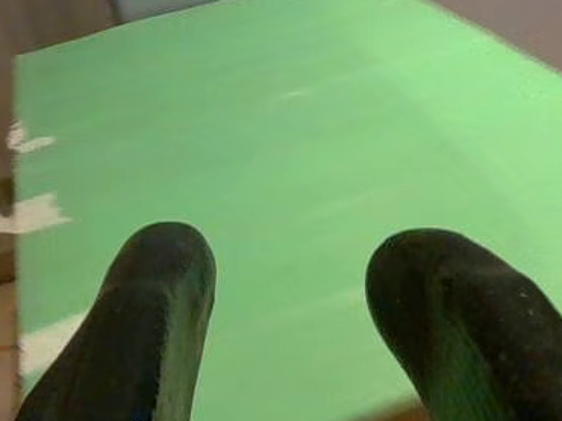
The distance between the lens and the spot at pixel column 274, row 243 is 15.3 inches.
Looking at the spot at pixel column 479, row 115 and the spot at pixel column 26, row 26, the camera sits closer to the spot at pixel column 479, row 115.
In this image, the spot at pixel column 105, row 130 is behind the spot at pixel column 285, row 290 by roughly 7.0 inches.
